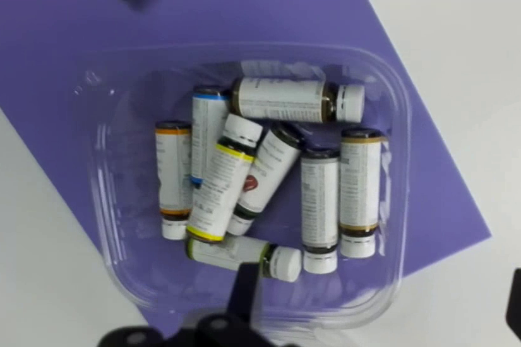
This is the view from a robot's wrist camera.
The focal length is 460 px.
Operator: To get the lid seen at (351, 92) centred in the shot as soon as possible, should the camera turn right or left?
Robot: right
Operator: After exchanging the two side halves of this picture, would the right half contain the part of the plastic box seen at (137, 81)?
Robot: yes
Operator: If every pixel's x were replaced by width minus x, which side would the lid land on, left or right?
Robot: left
